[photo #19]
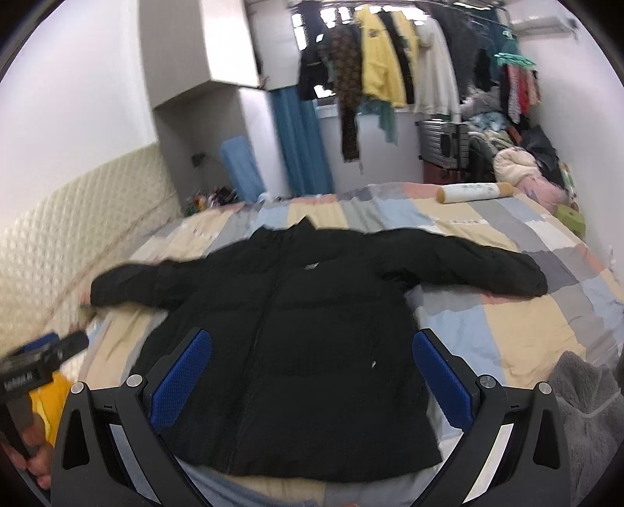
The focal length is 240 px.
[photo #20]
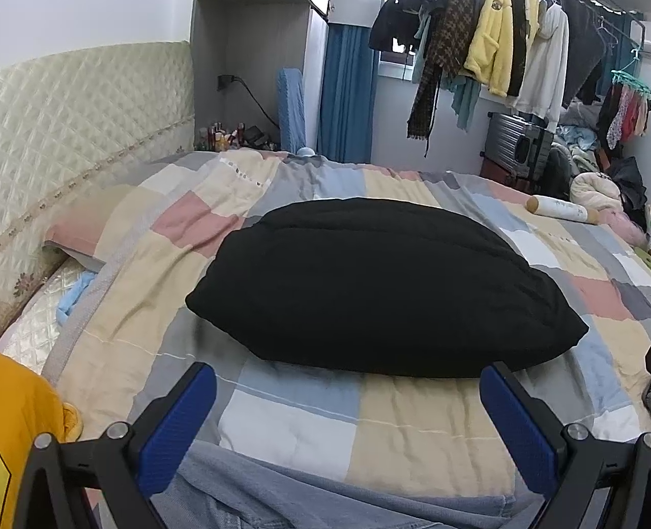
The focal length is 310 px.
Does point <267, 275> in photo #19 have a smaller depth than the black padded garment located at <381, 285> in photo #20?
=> No
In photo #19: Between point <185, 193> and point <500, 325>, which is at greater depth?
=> point <185, 193>
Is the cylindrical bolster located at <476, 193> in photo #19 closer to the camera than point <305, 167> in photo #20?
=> Yes
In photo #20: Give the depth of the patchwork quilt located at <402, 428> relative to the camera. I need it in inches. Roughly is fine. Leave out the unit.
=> 13
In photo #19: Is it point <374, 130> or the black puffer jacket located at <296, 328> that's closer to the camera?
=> black puffer jacket located at <296, 328>
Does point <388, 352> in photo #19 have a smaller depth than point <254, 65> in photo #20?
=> Yes
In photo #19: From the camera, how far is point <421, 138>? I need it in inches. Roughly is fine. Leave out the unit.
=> 74
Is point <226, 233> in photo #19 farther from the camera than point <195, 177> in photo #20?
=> Yes
